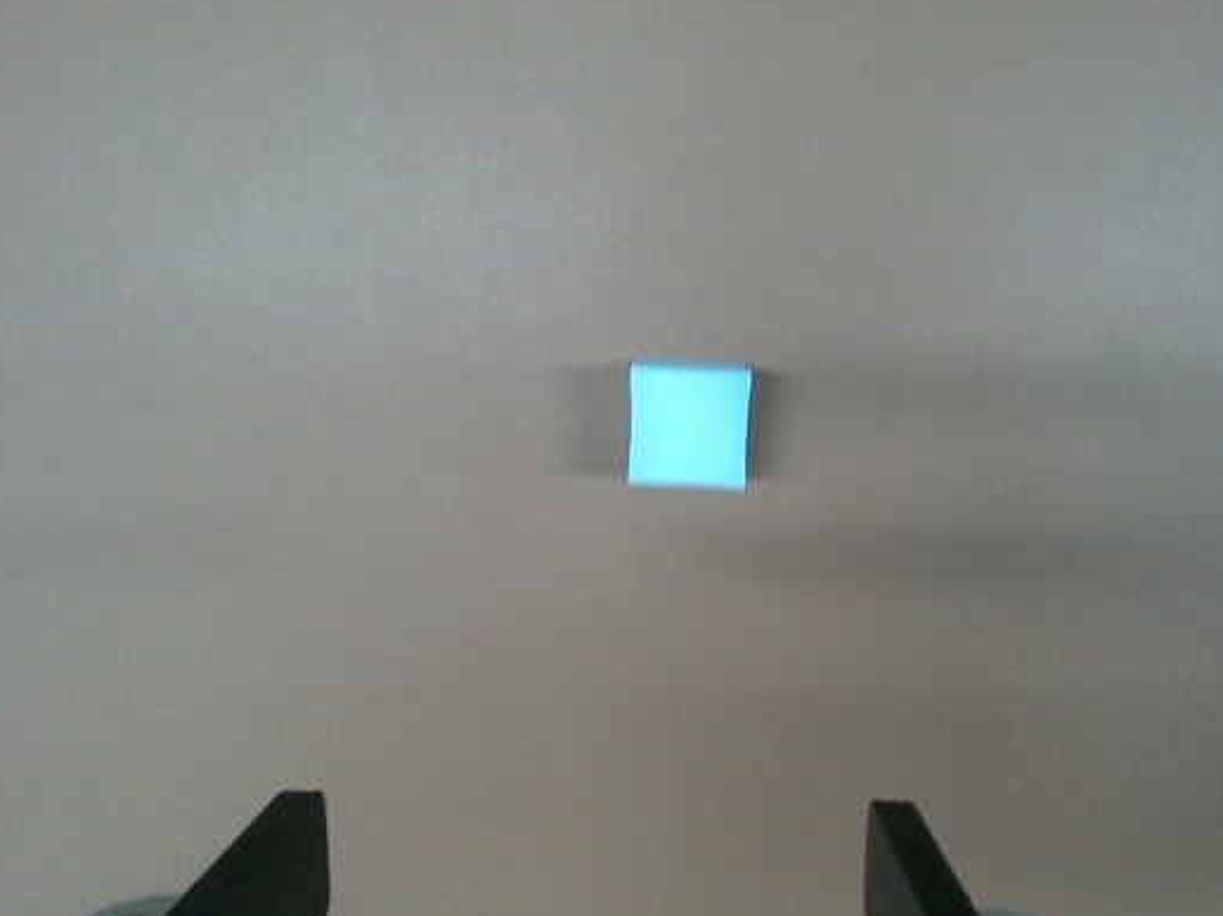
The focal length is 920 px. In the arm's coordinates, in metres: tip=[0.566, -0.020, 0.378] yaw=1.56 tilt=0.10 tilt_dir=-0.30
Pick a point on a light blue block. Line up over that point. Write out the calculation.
Light blue block: pixel (687, 405)
Spot straight below the gripper: (656, 495)
Gap right in the image ≈ 0.017 m
Gap up in the image ≈ 0.056 m
Image right, in the arm's axes = (cos(yaw), sin(yaw)) = (cos(1.56), sin(1.56)) = (0.011, 1.000)
Image up, in the arm's axes = (-sin(yaw), cos(yaw)) = (-1.000, 0.011)
Move = gap right * image right + gap up * image up = 0.017 * (0.011, 1.000) + 0.056 * (-1.000, 0.011) = (-0.056, 0.018) m
Goal = tip + move = (0.566, -0.020) + (-0.056, 0.018) = (0.510, -0.002) m
Length of the move = sqrt((-0.056)^2 + 0.018^2) = 0.059 m
Lined up before the move (within 0.02 m)? 0.059 >= 0.02, so no
